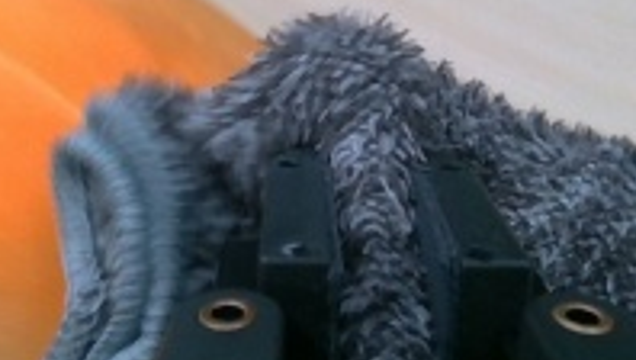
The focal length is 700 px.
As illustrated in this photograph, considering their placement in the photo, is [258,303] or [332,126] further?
[332,126]

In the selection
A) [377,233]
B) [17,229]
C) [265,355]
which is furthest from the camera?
[17,229]

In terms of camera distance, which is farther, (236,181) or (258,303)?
(236,181)

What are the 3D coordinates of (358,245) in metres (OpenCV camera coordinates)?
(0.005, 0.008, 0.089)

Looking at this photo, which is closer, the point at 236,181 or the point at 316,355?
the point at 316,355

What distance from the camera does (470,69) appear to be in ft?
0.924

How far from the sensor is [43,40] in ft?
0.421

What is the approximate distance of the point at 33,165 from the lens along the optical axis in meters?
0.113

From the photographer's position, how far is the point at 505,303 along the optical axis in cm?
7.4

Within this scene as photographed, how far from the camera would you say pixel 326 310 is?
7.4 cm

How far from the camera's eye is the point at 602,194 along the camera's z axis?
0.316 ft

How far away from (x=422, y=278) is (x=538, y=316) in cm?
1.8

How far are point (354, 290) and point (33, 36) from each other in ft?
0.273

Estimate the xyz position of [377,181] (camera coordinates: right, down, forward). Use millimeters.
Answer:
(8, 0, 95)

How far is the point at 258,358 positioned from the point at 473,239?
28 mm

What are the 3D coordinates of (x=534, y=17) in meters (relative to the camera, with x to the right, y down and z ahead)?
(0.093, -0.070, 0.300)

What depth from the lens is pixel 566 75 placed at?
273 millimetres

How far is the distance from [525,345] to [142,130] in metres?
0.057

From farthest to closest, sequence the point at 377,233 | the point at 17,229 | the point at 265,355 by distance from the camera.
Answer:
the point at 17,229 > the point at 377,233 > the point at 265,355

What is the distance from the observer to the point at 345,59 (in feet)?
0.365

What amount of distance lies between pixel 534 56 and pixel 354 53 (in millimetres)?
192

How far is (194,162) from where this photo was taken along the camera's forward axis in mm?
98

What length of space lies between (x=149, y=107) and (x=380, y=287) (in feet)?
0.139
